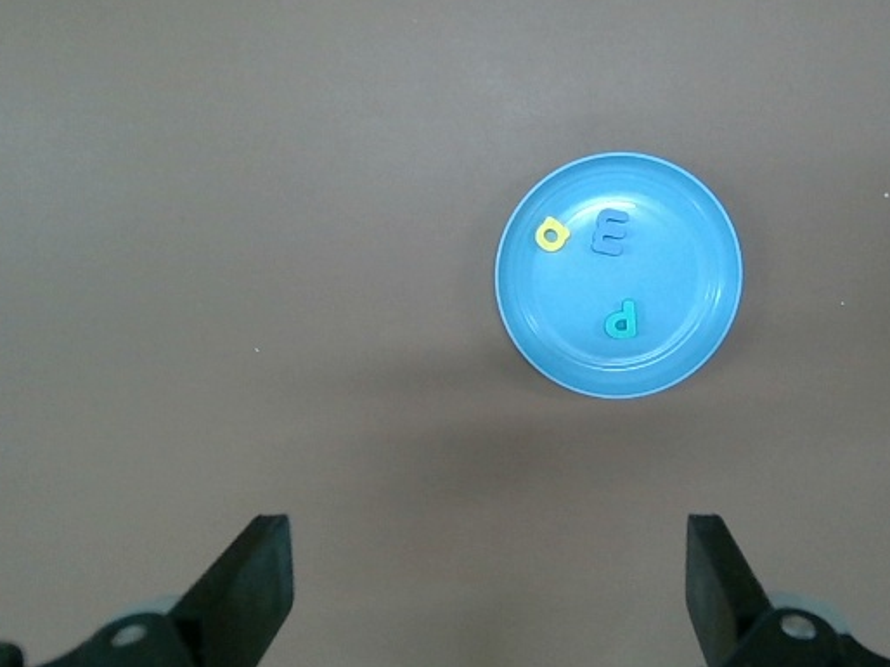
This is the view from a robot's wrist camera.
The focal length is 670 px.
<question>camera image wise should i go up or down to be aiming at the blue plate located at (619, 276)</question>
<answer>up</answer>
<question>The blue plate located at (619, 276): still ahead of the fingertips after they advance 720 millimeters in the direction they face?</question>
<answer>no</answer>
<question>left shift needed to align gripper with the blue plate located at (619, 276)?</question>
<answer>no</answer>
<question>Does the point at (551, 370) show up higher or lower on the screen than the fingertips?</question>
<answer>higher</answer>
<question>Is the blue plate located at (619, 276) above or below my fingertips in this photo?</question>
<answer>above</answer>
